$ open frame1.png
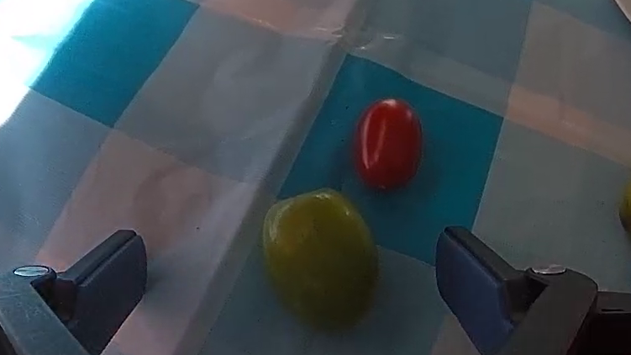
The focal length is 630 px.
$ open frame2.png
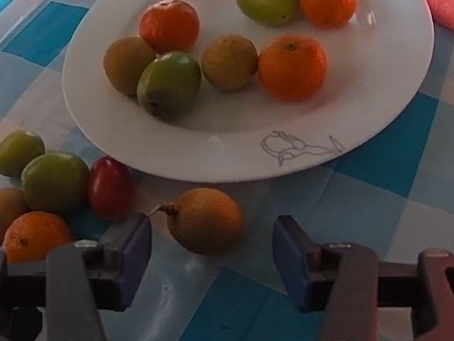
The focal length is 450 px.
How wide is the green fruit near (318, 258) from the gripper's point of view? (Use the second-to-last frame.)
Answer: About 0.027 meters.
